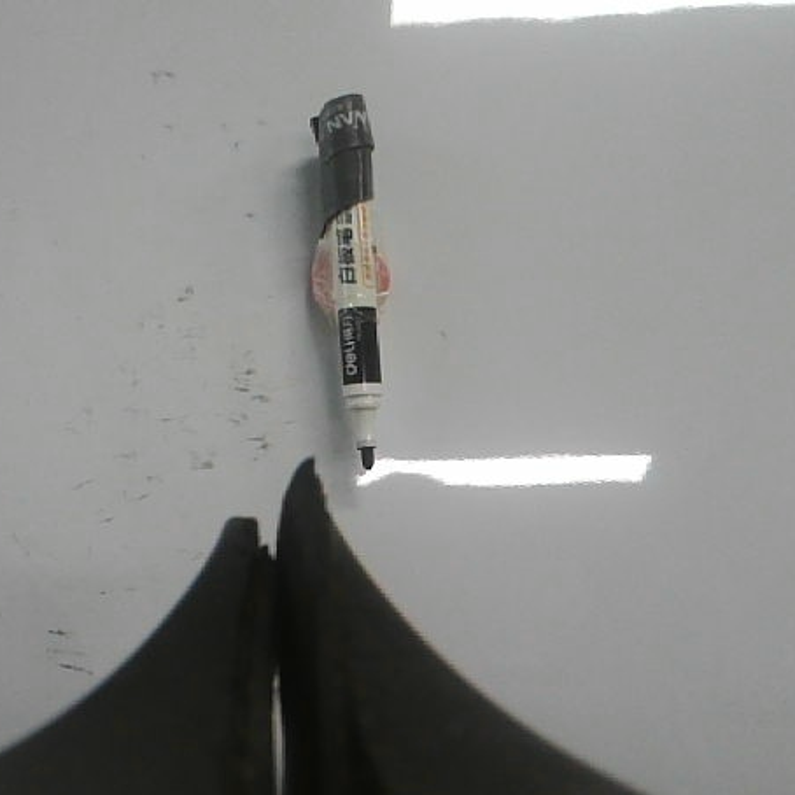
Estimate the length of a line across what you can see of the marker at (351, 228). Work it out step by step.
True span ≈ 12.4 cm
Edges: (338, 97), (374, 446)
Span in the image = sqrt((374 - 338)^2 + (446 - 97)^2) = 351 px
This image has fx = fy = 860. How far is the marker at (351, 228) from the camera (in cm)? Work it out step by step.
Distance = focal length * true span / span in the image = 860 * 12.4 / 351 = 30.4 cm
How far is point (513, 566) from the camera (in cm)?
31.2
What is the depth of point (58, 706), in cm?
31.1
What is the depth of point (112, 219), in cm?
32.8
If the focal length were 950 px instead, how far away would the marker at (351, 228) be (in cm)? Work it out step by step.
Distance = focal length * true span / span in the image = 950 * 12.4 / 351 = 33.6 cm
